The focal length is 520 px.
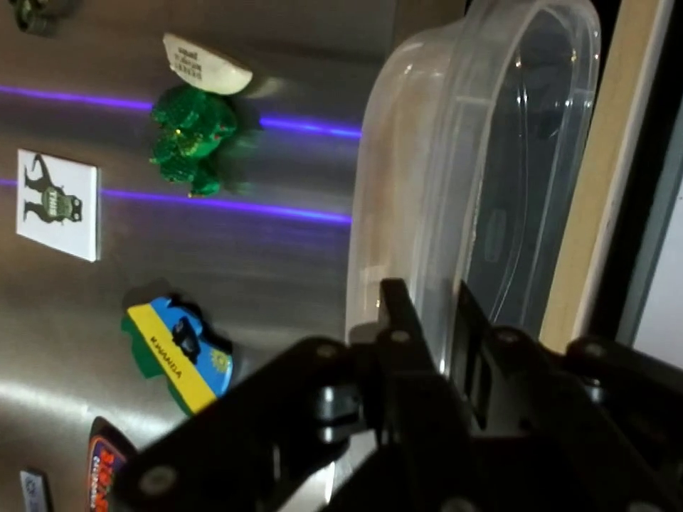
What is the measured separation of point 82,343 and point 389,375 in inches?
10.13

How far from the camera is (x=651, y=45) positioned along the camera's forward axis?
0.245 m

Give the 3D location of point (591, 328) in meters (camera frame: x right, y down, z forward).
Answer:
(0.154, 0.045, 0.326)

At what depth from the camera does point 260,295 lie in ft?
0.765

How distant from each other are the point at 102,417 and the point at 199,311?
0.116m

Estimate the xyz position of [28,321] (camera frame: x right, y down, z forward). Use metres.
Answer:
(-0.200, 0.042, 0.328)

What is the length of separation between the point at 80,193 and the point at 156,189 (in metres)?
0.058

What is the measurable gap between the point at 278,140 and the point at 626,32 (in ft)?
0.554

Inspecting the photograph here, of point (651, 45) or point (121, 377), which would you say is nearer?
point (651, 45)

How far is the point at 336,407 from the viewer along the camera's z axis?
119 millimetres

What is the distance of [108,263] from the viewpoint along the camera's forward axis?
278 mm

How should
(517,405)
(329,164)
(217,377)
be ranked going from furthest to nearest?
(217,377) > (329,164) > (517,405)

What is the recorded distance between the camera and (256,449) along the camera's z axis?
93mm

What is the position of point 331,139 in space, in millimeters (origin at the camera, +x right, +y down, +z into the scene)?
(-4, -46, 204)

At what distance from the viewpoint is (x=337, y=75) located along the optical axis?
0.650ft

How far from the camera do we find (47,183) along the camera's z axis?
0.292 metres

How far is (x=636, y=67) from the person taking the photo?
24.4cm

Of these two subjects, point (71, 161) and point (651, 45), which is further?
point (71, 161)

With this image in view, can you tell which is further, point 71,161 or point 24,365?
point 24,365

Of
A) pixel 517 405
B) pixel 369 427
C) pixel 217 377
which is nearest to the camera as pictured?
pixel 517 405

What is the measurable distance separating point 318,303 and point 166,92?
4.53 inches

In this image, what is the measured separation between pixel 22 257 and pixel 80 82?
12.3 centimetres

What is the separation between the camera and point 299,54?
0.204 m
